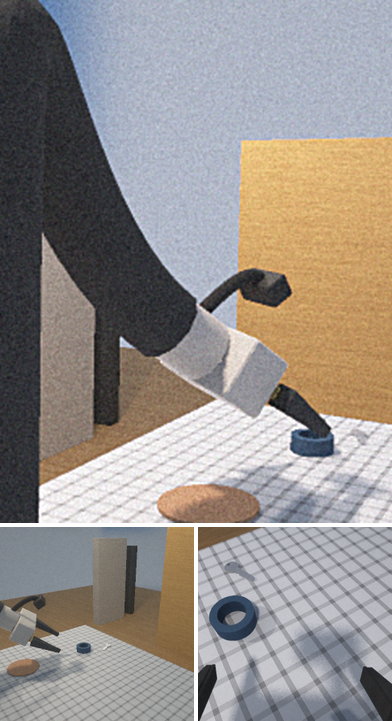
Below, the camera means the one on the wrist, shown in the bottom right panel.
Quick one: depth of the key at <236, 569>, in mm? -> Around 264 millimeters.
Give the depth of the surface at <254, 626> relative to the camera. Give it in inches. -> 8.5 inches, roughly.
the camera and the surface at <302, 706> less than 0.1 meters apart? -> No.
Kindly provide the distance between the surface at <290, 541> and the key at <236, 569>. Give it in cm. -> It's about 10.0 centimeters.
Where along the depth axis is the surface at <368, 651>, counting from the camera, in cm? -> The surface at <368, 651> sits about 20.4 centimeters away.
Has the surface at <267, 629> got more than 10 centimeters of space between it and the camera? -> Yes.
